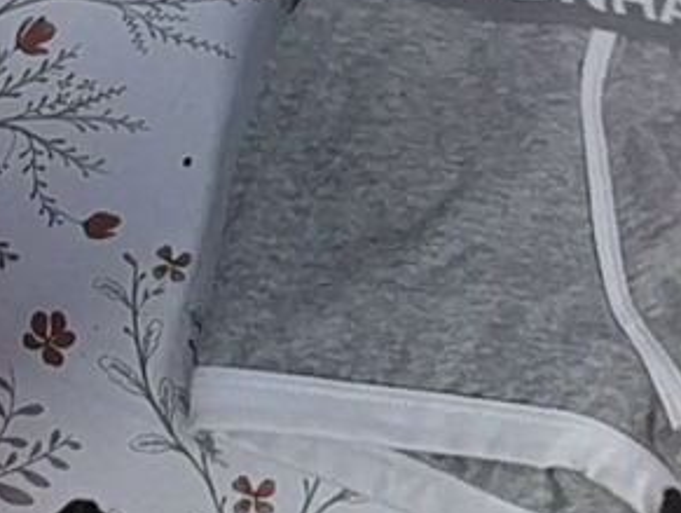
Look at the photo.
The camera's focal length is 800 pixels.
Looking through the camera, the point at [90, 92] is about 25.7cm away.
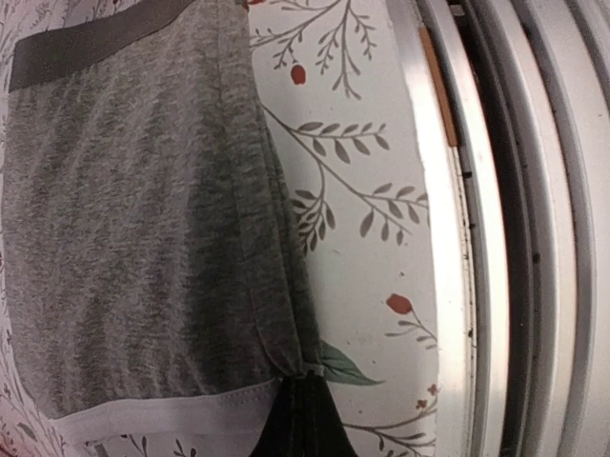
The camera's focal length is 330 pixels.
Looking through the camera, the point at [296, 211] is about 10.9cm away.
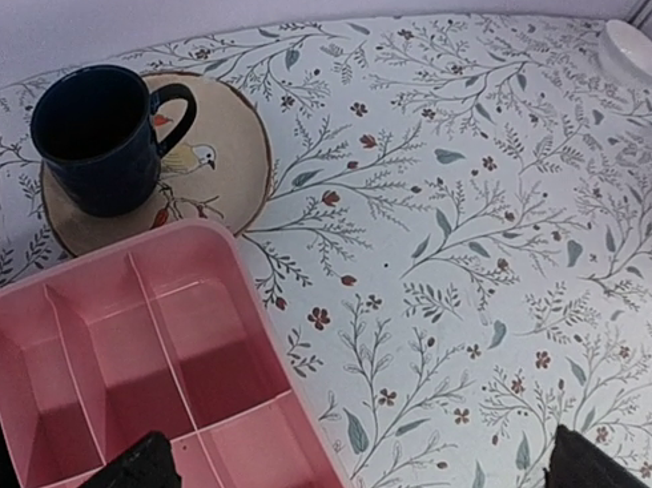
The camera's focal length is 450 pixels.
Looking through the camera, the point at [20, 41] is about 35.0cm away.
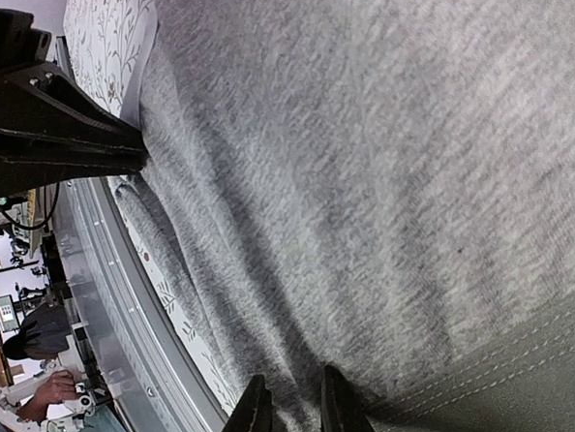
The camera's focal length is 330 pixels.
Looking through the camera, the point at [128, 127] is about 14.3cm away.
